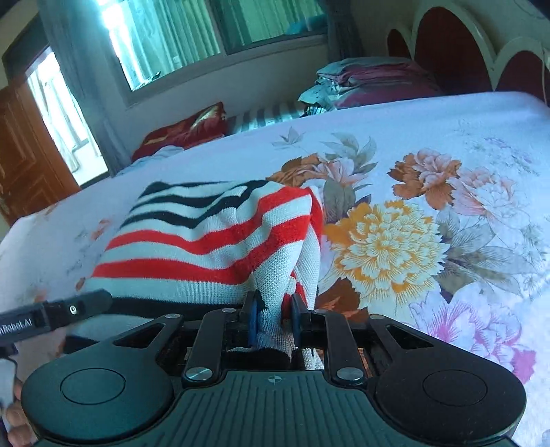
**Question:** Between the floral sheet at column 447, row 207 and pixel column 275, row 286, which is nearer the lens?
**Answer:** Pixel column 275, row 286.

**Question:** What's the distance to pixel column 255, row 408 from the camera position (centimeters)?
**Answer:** About 4.6 centimeters.

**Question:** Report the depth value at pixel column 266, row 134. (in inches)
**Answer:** About 17.8 inches.

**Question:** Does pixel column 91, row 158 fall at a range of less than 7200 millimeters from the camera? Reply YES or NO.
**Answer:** YES.

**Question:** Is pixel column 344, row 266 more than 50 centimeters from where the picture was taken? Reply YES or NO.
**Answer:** NO.

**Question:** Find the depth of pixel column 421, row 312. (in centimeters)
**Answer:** About 15.6 centimeters.

